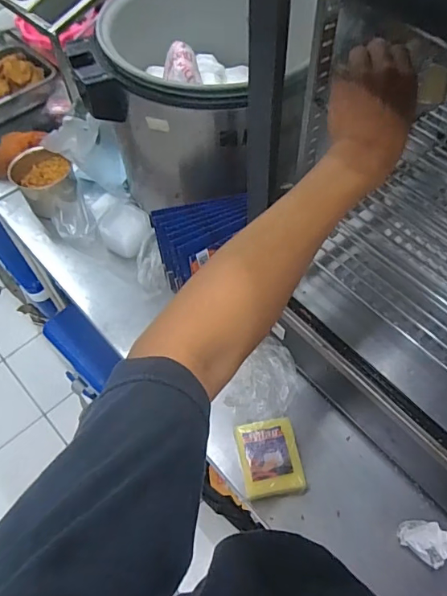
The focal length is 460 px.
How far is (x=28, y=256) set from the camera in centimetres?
120.8

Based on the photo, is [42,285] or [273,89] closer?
[273,89]

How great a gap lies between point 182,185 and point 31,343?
122.9 cm

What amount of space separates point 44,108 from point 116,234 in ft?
1.55

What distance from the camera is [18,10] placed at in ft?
3.09

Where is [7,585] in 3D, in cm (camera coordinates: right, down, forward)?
(-7.6, 10.1, 15.7)

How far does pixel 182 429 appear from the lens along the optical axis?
0.795 feet

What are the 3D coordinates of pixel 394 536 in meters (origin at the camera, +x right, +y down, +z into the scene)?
(0.232, 0.323, 0.600)

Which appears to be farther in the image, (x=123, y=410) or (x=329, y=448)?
(x=329, y=448)

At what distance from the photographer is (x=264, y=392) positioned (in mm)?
709

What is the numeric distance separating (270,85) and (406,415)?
405 mm

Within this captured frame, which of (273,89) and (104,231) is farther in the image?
(104,231)

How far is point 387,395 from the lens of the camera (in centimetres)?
57.5

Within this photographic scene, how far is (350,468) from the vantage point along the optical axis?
25.63 inches

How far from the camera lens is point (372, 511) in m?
0.62

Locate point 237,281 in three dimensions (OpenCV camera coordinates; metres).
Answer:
(0.010, -0.011, 0.319)

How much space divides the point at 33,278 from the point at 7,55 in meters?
0.55

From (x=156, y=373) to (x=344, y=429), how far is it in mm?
506

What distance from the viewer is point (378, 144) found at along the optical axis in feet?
1.34

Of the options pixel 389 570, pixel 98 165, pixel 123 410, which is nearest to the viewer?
pixel 123 410

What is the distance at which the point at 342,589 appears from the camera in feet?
1.39

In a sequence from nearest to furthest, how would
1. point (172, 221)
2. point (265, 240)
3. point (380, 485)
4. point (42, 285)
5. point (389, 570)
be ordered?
point (265, 240) < point (389, 570) < point (380, 485) < point (172, 221) < point (42, 285)

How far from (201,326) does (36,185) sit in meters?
0.77
